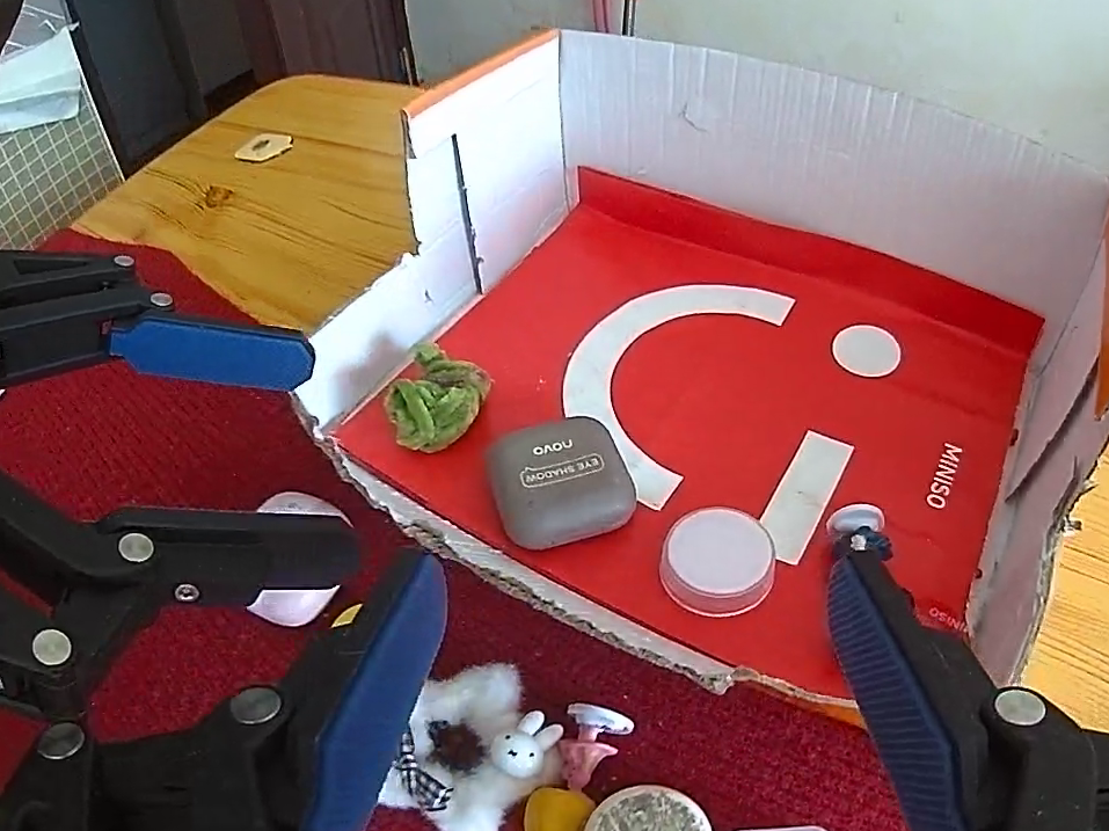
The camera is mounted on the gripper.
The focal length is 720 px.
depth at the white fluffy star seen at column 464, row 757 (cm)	19.5
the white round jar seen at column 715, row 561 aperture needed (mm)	39
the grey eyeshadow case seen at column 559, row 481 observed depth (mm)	252
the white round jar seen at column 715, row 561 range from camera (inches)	9.4
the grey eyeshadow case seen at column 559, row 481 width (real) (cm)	5.0
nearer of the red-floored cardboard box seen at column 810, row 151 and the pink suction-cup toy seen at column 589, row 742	pink suction-cup toy
